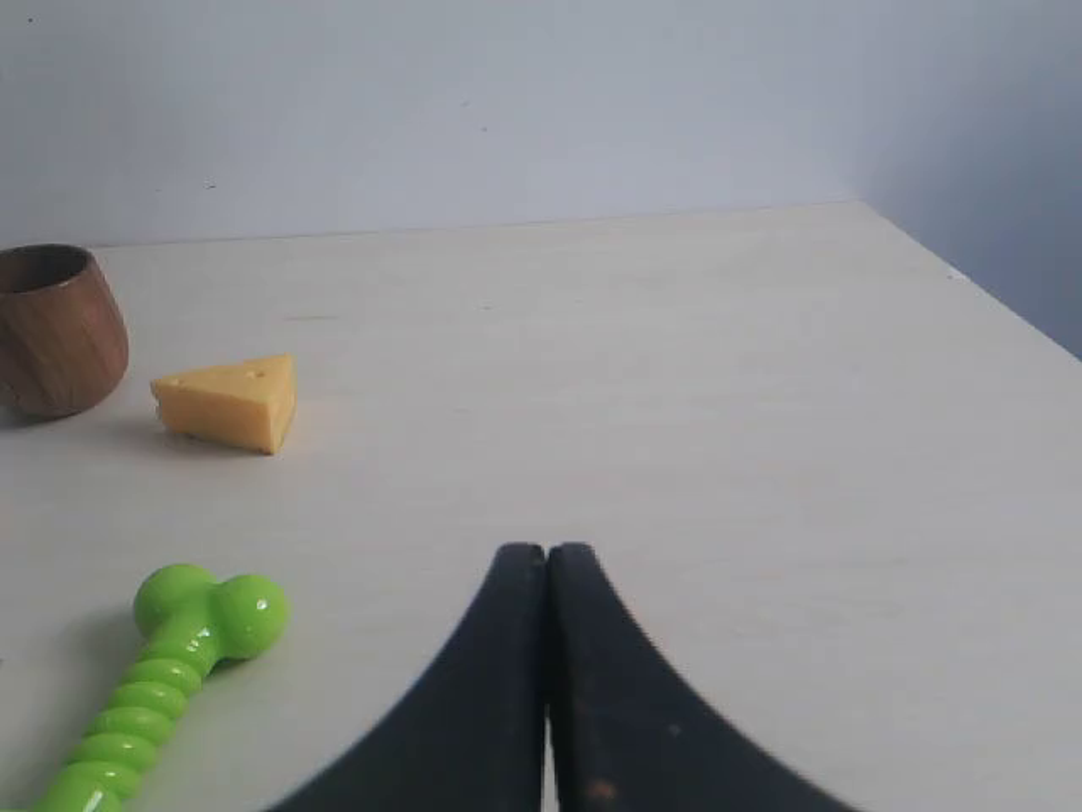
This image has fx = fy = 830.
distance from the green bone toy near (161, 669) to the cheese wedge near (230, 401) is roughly 6.2 in
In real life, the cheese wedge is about 2.7 in long.
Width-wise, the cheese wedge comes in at 1.6 in.
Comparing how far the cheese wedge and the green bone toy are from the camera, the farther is the cheese wedge.
